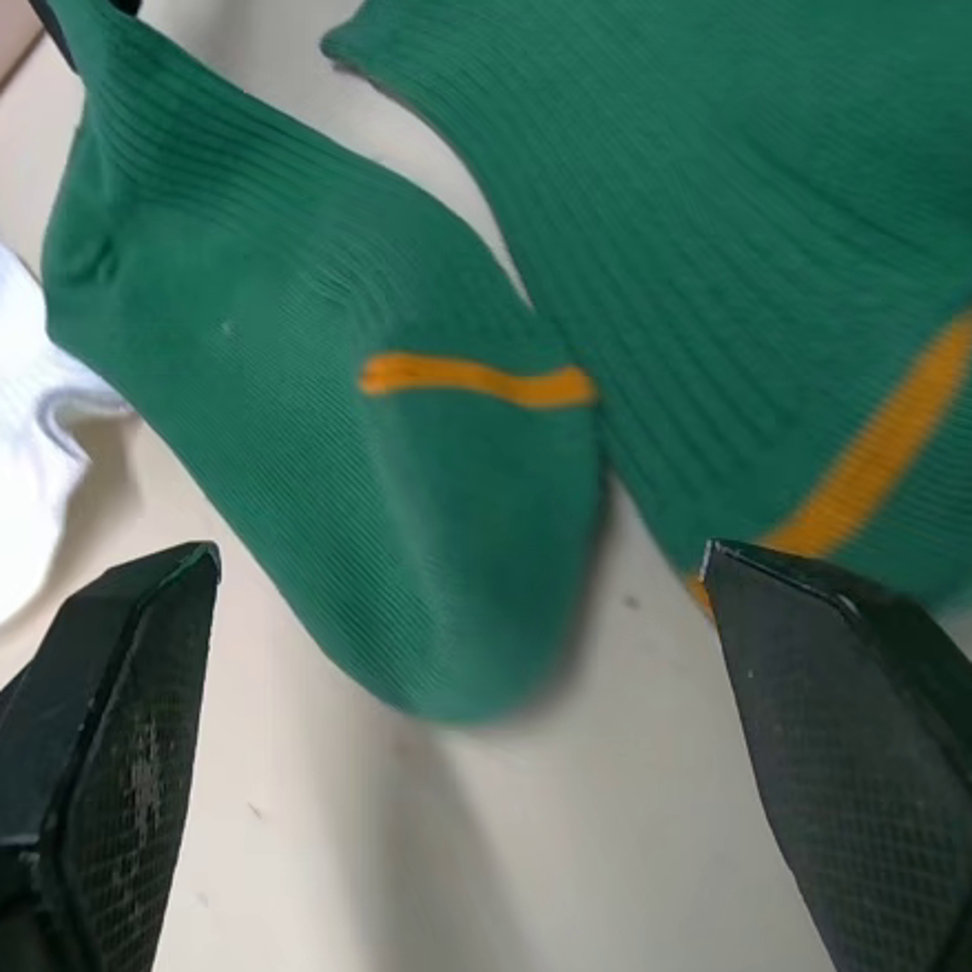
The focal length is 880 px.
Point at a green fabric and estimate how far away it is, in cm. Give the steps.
Location: (231, 262)
Opposite edges: (161, 438), (434, 202)
Apparent size = √((434 - 161)² + (438 - 202)²) = 361 px
Physical size ≈ 7.7 cm
Distance = focal length · physical size / apparent size = 880 · 7.7 / 361 = 18.8 cm
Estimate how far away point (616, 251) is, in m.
0.129
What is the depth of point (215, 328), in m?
0.196
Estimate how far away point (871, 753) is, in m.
0.068
